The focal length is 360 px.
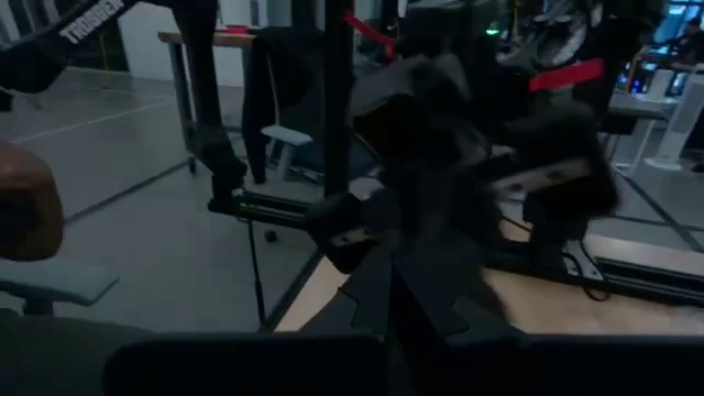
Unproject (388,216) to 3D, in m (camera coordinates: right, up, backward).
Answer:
(0.020, -0.009, -0.207)

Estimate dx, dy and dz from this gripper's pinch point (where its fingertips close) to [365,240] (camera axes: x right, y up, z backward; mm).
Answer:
(-2, -11, -149)

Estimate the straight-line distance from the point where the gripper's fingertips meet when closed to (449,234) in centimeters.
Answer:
8.4

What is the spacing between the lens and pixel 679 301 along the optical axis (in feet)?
1.75

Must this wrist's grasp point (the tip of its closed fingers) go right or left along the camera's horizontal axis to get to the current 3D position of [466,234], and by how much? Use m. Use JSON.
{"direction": "right", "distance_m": 0.051}

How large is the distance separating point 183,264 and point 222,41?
1.43 m

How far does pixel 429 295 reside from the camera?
0.241 ft

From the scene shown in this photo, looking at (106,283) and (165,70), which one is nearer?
(106,283)

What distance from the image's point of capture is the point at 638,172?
3.31 metres

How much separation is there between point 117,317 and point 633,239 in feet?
9.43

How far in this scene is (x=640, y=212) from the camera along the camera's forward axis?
257.6 cm

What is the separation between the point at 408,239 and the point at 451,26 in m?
0.14

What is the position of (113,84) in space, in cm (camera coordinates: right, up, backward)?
(-363.3, 175.1, -534.2)

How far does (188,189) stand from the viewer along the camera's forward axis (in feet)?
8.33

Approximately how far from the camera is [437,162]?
201mm

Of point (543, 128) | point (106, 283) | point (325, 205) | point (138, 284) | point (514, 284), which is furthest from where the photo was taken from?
point (138, 284)

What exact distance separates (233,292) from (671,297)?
1.52 metres

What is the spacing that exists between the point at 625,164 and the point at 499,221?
408.2cm

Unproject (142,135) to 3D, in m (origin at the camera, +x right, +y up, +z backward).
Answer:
(-2.093, 0.634, -3.504)

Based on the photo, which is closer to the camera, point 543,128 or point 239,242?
point 543,128

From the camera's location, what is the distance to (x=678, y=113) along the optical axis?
10.877 ft

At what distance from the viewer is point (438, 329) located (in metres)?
0.06

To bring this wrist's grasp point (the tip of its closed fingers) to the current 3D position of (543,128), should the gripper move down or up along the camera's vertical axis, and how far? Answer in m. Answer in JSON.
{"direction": "up", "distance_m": 0.054}

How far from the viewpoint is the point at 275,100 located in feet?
5.93

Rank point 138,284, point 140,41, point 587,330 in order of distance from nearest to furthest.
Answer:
point 587,330 < point 138,284 < point 140,41

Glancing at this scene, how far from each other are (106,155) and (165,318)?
2.24 m

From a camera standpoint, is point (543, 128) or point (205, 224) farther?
point (205, 224)
